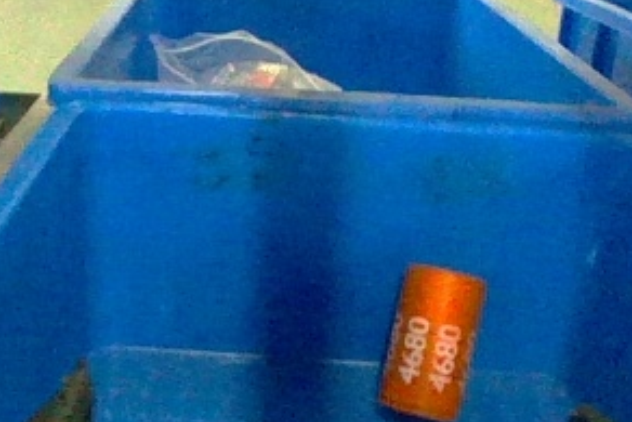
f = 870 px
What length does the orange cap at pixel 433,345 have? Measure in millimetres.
82 millimetres
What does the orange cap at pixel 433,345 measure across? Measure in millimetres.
42 millimetres
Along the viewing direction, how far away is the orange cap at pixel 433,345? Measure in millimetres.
457 millimetres
